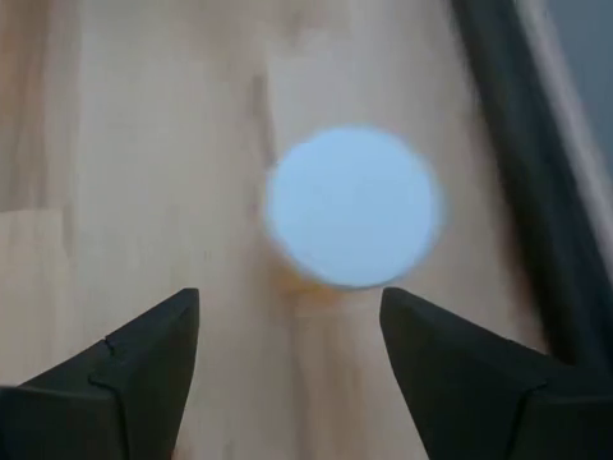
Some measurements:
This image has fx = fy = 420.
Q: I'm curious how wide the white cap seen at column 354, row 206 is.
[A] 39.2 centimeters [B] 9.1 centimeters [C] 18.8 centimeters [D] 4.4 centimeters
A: D
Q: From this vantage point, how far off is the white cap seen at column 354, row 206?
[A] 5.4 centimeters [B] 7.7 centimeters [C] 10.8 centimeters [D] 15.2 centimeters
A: C
